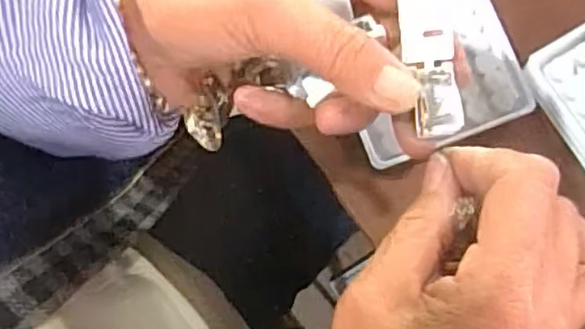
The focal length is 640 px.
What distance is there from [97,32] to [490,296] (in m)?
0.16

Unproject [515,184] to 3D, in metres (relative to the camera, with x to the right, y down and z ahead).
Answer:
(0.071, 0.006, 0.197)

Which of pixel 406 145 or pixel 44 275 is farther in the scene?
pixel 44 275

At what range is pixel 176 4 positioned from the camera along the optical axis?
239 mm

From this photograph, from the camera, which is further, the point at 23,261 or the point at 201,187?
the point at 201,187

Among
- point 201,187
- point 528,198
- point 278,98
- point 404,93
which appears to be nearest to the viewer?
point 528,198

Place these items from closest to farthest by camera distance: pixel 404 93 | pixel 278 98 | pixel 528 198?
pixel 528 198 < pixel 404 93 < pixel 278 98

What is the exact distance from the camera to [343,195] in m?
0.34

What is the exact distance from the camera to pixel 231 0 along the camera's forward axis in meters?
0.23

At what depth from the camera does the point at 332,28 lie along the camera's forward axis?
229 mm

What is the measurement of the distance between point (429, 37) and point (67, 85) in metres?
0.13

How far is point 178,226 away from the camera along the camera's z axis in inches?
18.72

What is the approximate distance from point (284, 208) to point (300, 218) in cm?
1.5

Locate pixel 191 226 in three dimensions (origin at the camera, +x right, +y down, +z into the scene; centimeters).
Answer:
(-7.3, 4.6, 47.7)

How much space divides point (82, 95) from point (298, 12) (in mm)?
83

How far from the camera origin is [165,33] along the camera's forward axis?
243 mm

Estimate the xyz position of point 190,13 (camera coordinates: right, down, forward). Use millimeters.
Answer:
(-36, -54, 239)

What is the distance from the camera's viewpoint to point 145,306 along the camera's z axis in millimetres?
358

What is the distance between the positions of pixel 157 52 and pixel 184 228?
24.4cm

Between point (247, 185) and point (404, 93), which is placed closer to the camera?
point (404, 93)

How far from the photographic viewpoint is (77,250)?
12.20 inches

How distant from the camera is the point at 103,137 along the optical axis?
0.888ft
